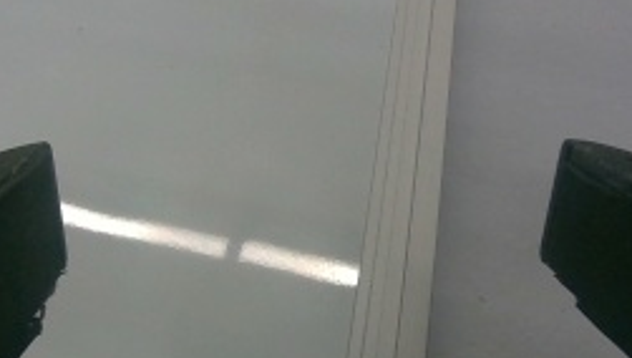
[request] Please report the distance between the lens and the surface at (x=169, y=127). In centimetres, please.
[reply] 15.4
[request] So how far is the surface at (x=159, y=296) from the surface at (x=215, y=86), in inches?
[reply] 2.5
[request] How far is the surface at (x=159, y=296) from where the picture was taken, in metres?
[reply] 0.134
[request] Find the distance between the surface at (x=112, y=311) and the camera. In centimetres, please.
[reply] 13.2
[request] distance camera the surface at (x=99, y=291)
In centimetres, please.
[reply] 13.4
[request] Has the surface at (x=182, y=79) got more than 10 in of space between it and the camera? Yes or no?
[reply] no
